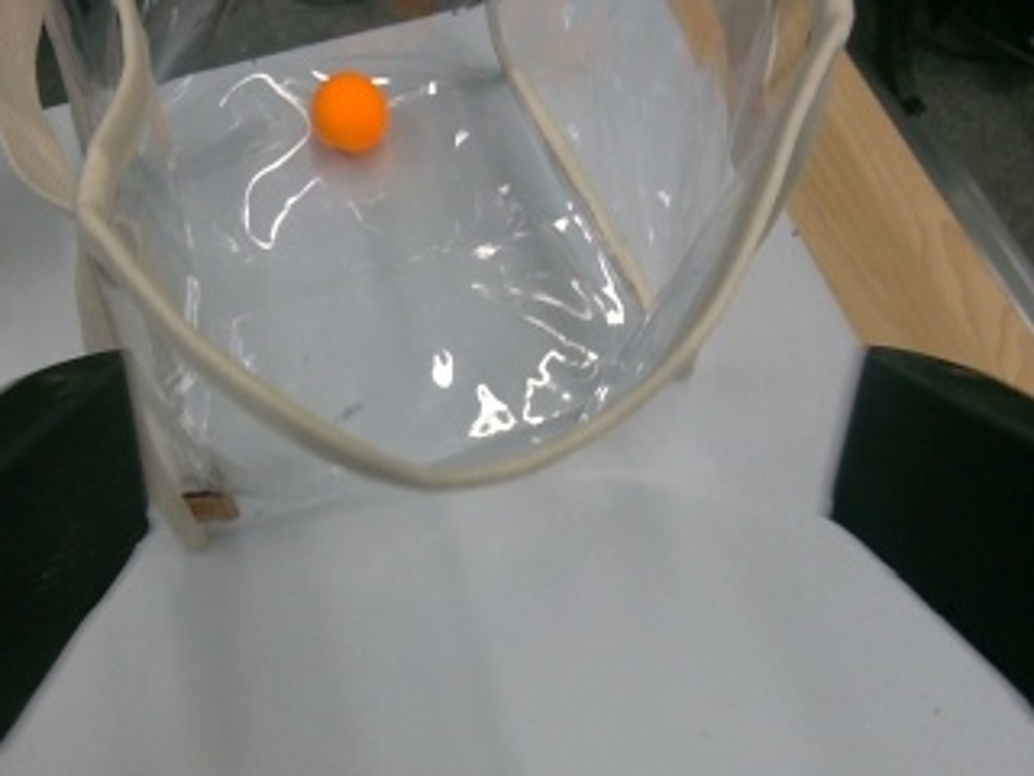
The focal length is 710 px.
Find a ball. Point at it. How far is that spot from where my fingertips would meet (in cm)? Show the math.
Where the fingertips would meet: at (493, 428), depth ≈ 11.2 cm
Ball: at (350, 114), depth ≈ 36.1 cm
Forward = object depth - fingertip depth = 36.1 - 11.2 = 24.9 cm
Right of the fingertips ≈ -5.4 cm
Down from the fingertips ≈ -14.7 cm
Straight-line distance = sqrt(forward^2 + right^2 + down^2) = sqrt(24.9^2 + (-5.4)^2 + (-14.7)^2) = 29.4 cm
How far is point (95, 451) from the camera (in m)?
0.077
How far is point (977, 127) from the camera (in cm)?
113.7
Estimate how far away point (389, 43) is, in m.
0.408
